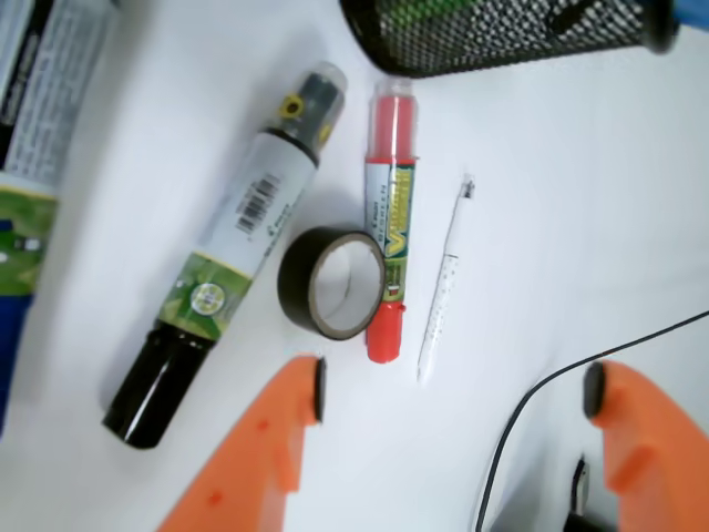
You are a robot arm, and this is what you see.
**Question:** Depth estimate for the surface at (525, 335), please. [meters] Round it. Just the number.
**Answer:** 0.41

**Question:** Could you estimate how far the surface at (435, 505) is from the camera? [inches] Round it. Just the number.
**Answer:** 12

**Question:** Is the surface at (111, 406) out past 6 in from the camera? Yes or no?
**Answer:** No.

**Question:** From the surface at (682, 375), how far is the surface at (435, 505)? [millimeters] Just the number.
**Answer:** 588

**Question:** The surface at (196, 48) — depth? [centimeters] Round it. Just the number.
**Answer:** 11

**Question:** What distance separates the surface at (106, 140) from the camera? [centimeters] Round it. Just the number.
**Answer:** 10

